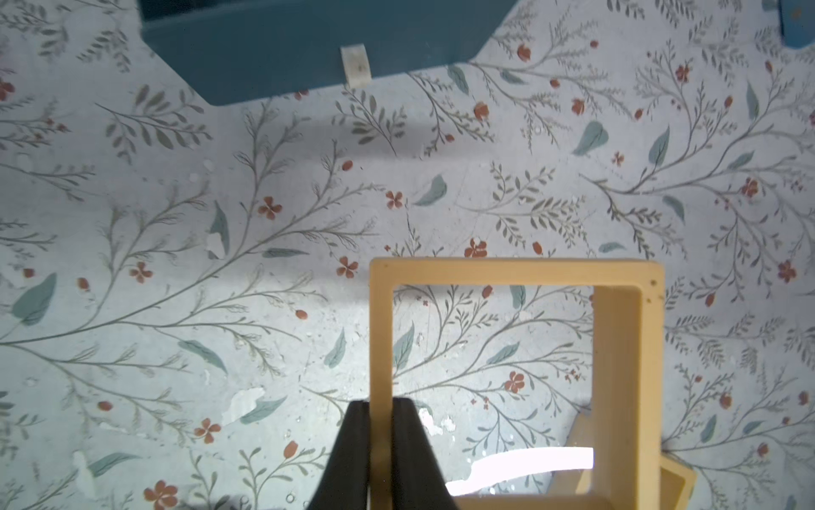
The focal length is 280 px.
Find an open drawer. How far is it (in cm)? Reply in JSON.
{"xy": [309, 57], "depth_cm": 16.3}
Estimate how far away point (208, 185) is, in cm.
18.2
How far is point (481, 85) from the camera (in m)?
0.203
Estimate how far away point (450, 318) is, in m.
0.201
